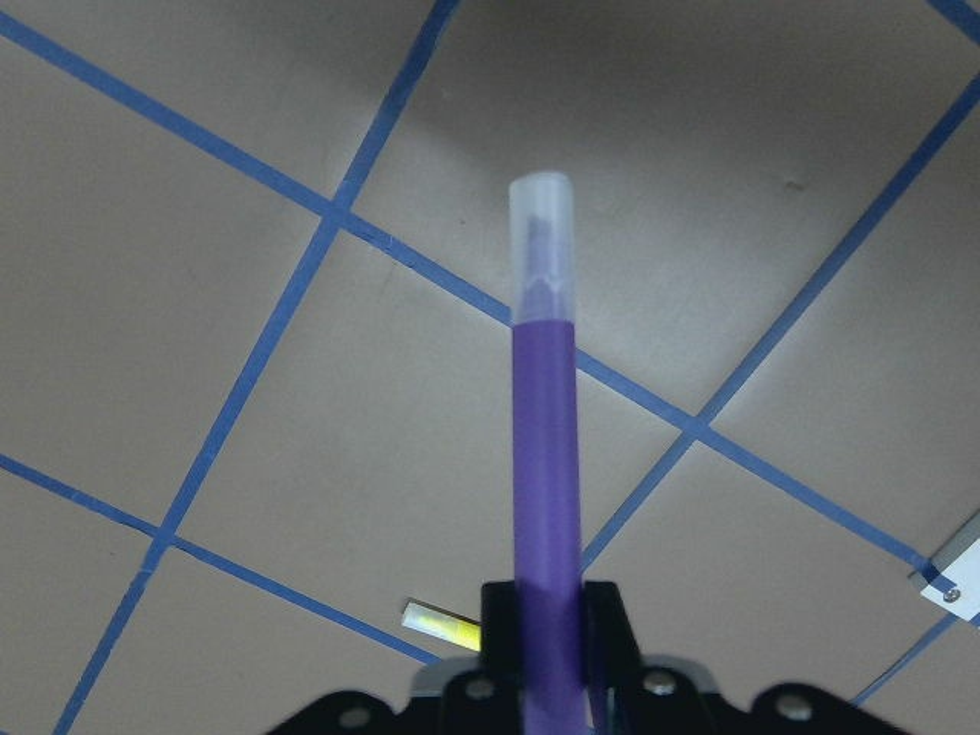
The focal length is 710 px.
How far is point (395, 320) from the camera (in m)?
0.391
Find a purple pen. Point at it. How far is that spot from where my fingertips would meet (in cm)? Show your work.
Where the fingertips would meet: at (549, 625), depth ≈ 16.0 cm
Purple pen: at (545, 421), depth ≈ 16.2 cm
Ahead = object depth - fingertip depth = 16.2 - 16.0 = 0.2 cm
Right of the fingertips ≈ -0.1 cm
Down from the fingertips ≈ -4.6 cm
Distance = √(ahead² + right² + down²) = √(0.2² + (-0.1)² + (-4.6)²) = 4.6 cm
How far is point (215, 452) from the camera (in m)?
0.425
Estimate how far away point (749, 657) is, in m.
0.490
